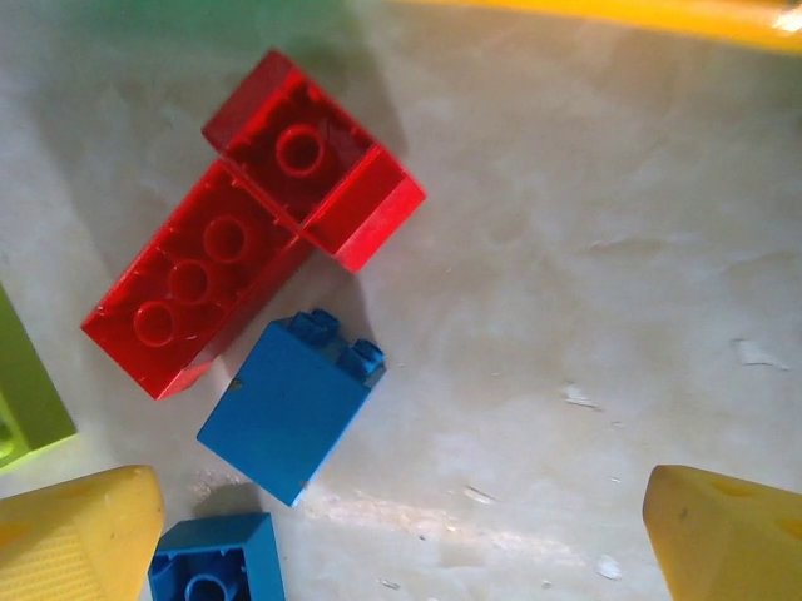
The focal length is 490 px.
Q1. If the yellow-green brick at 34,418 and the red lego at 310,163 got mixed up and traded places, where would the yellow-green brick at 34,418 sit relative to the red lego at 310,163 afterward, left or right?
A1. Right.

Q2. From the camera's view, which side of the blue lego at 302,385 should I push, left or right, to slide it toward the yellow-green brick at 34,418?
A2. Right.

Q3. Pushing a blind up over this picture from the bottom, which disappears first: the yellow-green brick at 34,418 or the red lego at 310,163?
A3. The yellow-green brick.

